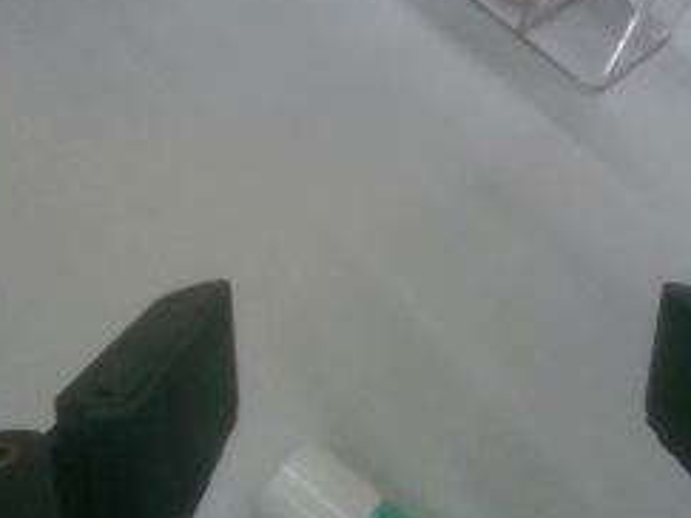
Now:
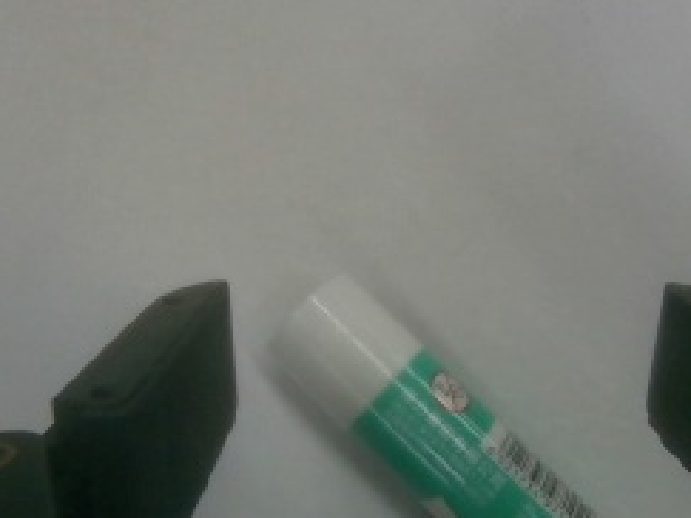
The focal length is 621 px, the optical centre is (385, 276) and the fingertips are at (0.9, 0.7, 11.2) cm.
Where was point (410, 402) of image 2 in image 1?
out of view
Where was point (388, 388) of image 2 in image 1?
out of view
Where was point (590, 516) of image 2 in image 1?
out of view
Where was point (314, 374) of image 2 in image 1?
out of view
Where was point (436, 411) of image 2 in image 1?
out of view
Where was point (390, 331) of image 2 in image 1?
[355, 488]
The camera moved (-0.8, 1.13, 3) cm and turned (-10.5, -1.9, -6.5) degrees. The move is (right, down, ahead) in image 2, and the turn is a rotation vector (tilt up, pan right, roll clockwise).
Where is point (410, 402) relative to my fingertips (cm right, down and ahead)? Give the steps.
Match in image 1: out of view, so can't triangulate
Estimated depth: about 12.7 cm
Right of the camera = (x - centre x) * depth / focal length = (410 - 385) * 12.7 / 621 = 0.5 cm
Down from the camera = (y - centre y) * depth / focal length = (402 - 276) * 12.7 / 621 = 2.6 cm
Offset = (right, down, depth) - fingertips = (0.5, 2.6, 12.7) - (0.9, 0.7, 11.2) = (-0.4, 1.9, 1.5) cm
Would closing now pinch that exact spot? no
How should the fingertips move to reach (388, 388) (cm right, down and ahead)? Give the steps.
Match in image 1: out of view, so can't triangulate
Estimated depth: about 12.8 cm
Right of the camera = (x - centre x) * depth / focal length = (388 - 385) * 12.8 / 621 = 0.1 cm
Down from the camera = (y - centre y) * depth / focal length = (388 - 276) * 12.8 / 621 = 2.3 cm
Offset = (right, down, depth) - fingertips = (0.1, 2.3, 12.8) - (0.9, 0.7, 11.2) = (-0.8, 1.6, 1.6) cm
Would closing now pinch that exact spot? no
